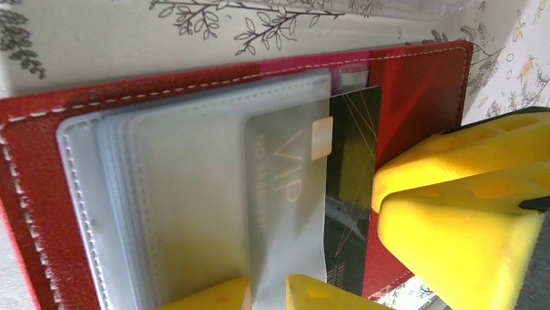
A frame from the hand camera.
Can you tell how far the grey card @ x=281, y=181 is from the camera (meters)? Roughly is fine. Answer in a sentence. -> It's 0.09 m away.
If I want the fingers aimed exactly at the grey card @ x=281, y=181, how do I shift them without going forward (meters)? Roughly is fine. Tell me briefly. -> Just 0.00 m right and 0.03 m up.
